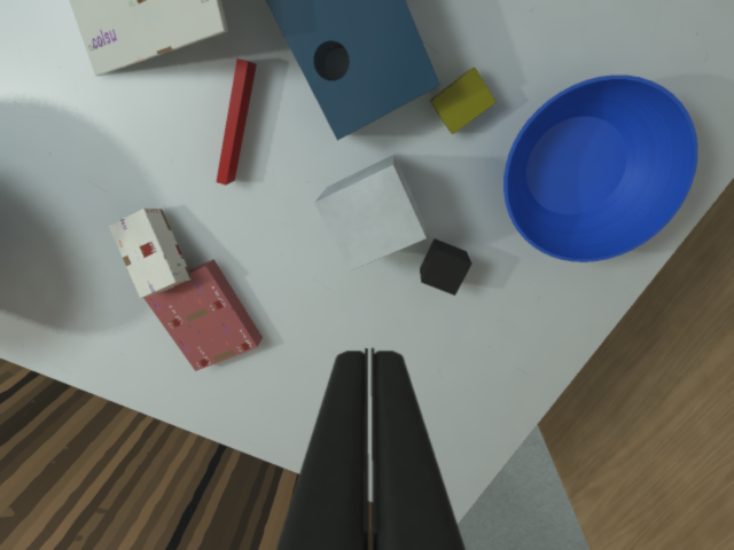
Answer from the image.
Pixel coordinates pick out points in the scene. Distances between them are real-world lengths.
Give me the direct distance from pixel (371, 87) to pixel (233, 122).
about 11.9 cm

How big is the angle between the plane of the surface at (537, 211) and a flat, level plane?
about 50°

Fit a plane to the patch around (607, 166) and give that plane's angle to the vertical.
about 90°

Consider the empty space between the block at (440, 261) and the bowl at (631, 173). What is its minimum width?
about 4.7 cm

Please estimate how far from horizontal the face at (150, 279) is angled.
about 17°

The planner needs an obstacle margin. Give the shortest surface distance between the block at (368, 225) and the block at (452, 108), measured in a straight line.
about 4.8 cm

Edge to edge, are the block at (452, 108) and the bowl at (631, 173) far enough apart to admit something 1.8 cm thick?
yes

